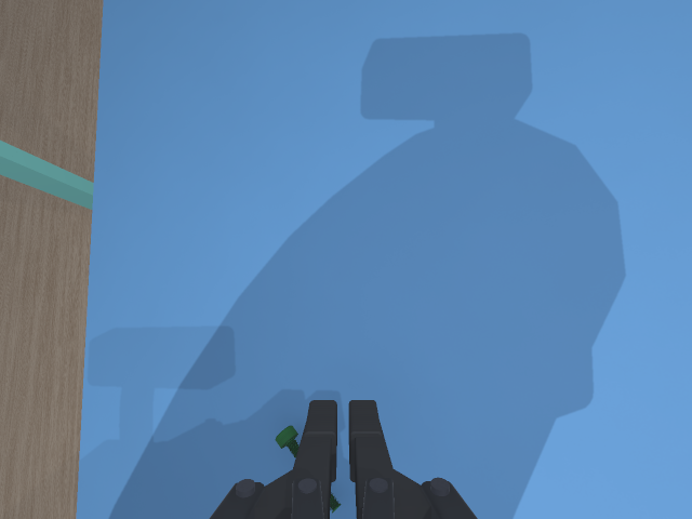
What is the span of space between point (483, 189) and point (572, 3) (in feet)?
0.338

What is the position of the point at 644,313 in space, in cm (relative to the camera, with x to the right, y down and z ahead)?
(11.5, 2.1, 14.5)

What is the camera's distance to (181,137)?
242 millimetres

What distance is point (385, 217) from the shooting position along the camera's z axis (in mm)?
186

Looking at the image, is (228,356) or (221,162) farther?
(221,162)

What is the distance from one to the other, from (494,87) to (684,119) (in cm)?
7.8

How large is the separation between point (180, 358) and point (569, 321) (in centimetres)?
18.9

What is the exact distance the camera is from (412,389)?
0.164 metres

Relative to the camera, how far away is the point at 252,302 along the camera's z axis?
7.79 inches

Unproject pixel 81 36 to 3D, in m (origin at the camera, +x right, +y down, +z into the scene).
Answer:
(-1.300, -1.098, 1.855)

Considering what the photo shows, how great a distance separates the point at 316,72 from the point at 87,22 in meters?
2.337

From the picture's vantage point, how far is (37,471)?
4.308 feet

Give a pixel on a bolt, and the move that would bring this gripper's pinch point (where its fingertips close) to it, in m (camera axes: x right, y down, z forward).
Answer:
[292, 444], offset (-0.023, 0.022, 0.028)

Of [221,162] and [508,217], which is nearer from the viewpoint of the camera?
[508,217]

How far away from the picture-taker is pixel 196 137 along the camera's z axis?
23.8 cm

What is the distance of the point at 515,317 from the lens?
6.22 inches

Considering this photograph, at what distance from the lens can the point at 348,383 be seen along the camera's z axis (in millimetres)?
173

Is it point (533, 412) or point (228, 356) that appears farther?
point (228, 356)
